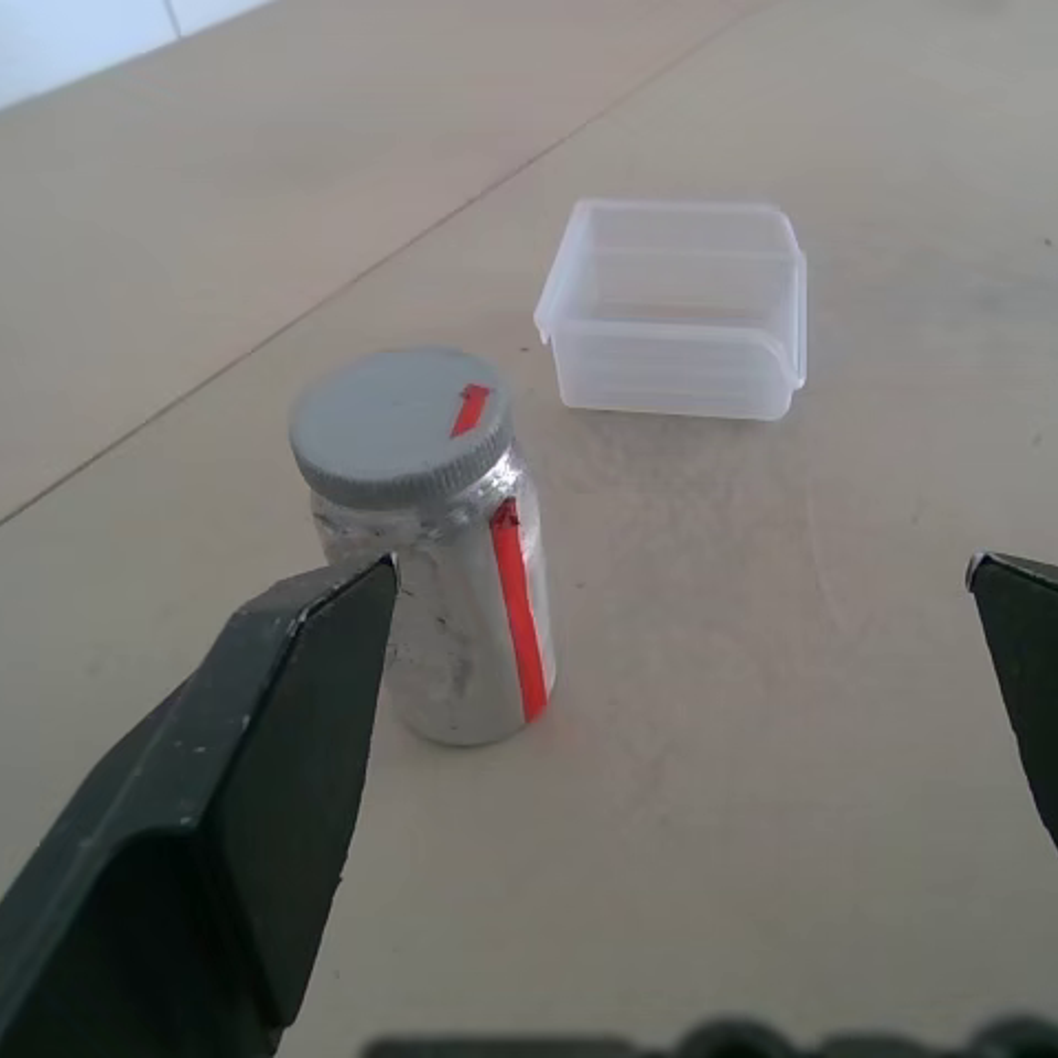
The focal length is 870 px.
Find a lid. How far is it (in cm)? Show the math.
Location: (400, 428)
Edge pixels: (291, 443), (507, 414)
Apparent size = √((507 - 291)² + (443 - 414)²) = 218 px
Actual size ≈ 4.6 cm
Depth = focal length × actual size / apparent size = 870 × 4.6 / 218 = 18.4 cm
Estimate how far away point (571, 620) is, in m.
0.277
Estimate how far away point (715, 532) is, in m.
0.301
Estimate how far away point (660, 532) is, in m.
0.302
